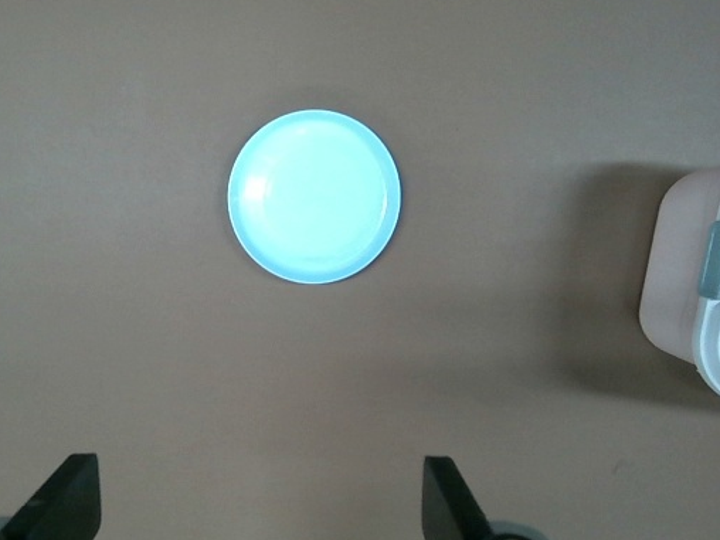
Grasp planning: width of the light blue plate? Answer: 0.185 metres
From the camera, how far is the light blue plate? Answer: 0.600 metres
